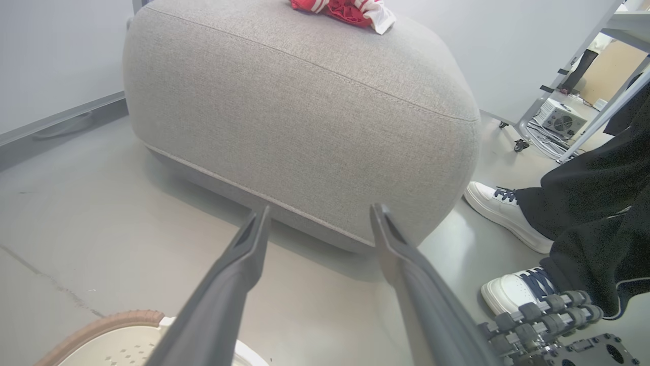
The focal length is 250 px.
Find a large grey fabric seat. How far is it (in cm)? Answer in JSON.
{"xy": [307, 113], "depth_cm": 29.4}
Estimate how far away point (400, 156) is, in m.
0.287
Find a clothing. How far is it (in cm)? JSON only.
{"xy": [587, 209], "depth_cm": 50.7}
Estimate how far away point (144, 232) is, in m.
0.414
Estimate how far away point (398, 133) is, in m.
0.279
